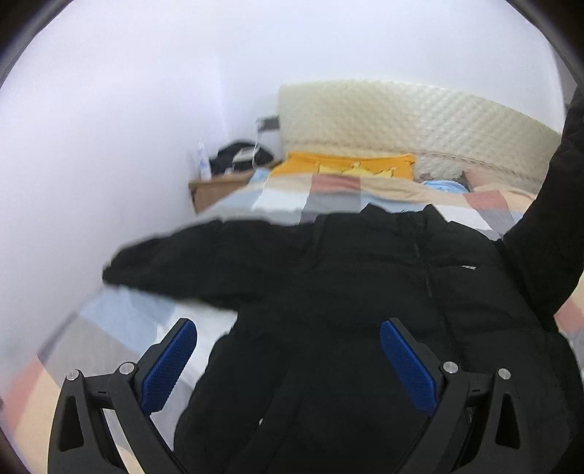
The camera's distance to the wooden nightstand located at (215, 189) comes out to 109.4 centimetres.
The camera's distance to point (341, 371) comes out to 20.5 centimetres.
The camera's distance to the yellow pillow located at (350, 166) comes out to 86.1 centimetres.
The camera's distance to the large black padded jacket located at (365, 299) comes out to 29.2 centimetres.
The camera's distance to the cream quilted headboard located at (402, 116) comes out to 81.3 centimetres.
